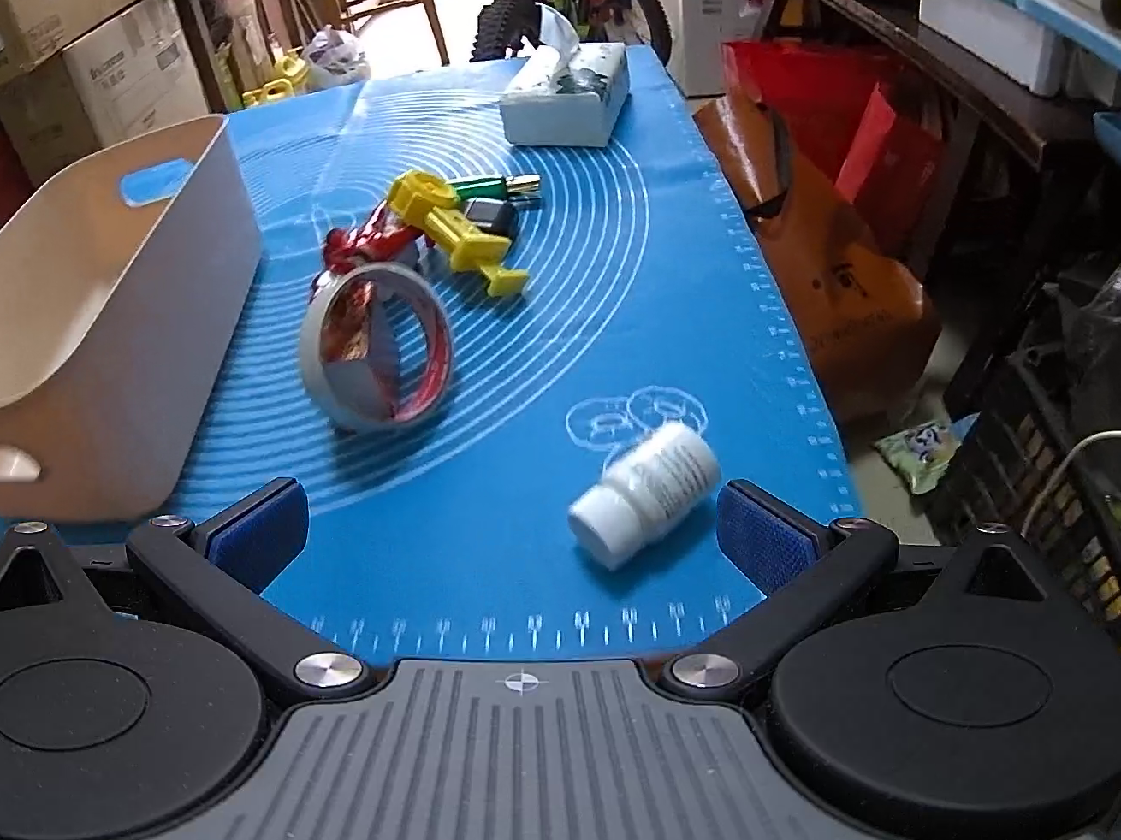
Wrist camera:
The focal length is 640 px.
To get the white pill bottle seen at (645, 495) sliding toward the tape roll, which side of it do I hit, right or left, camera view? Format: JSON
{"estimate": "right"}
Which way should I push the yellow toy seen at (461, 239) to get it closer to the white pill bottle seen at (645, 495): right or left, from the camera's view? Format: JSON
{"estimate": "right"}
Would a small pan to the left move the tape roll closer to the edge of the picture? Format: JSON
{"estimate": "no"}
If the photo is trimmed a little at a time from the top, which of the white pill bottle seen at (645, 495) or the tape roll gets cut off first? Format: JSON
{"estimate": "the tape roll"}
